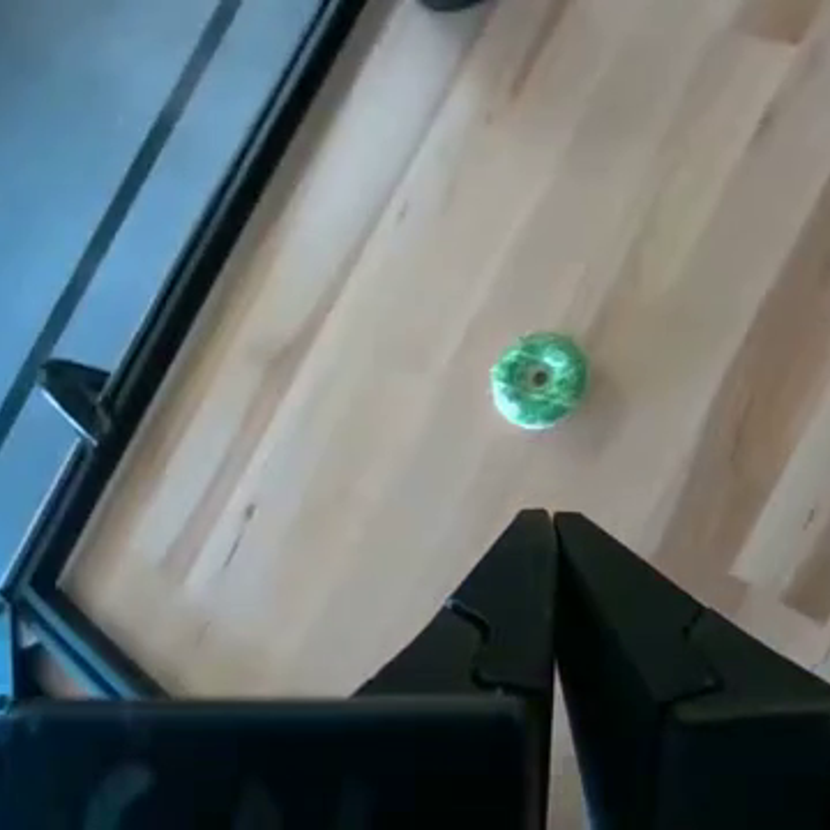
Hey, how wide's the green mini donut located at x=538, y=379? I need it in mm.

I'd put it at 47 mm.

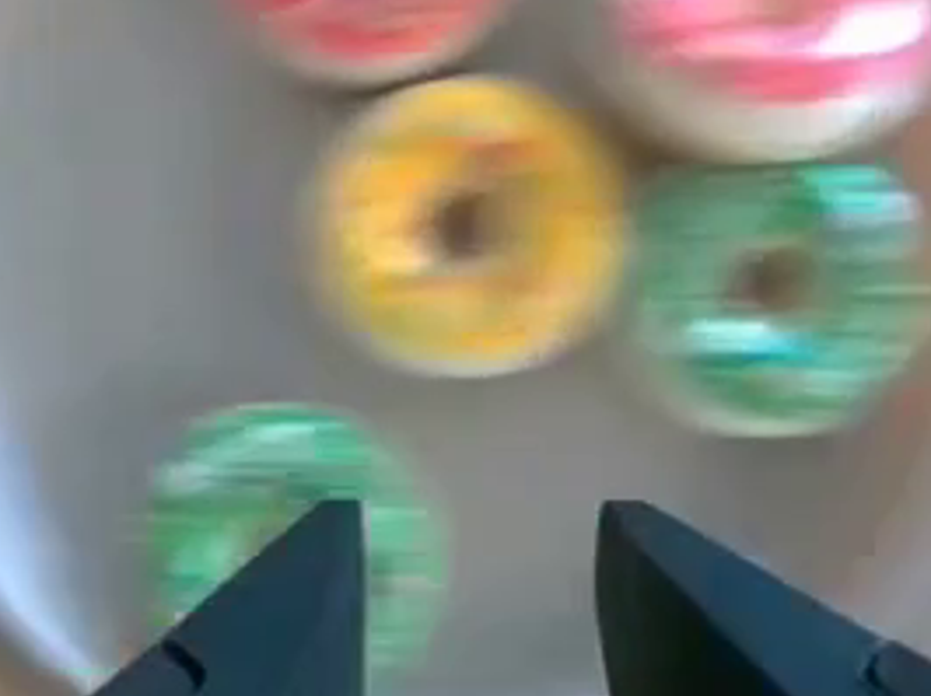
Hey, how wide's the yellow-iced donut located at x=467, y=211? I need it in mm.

I'd put it at 53 mm.

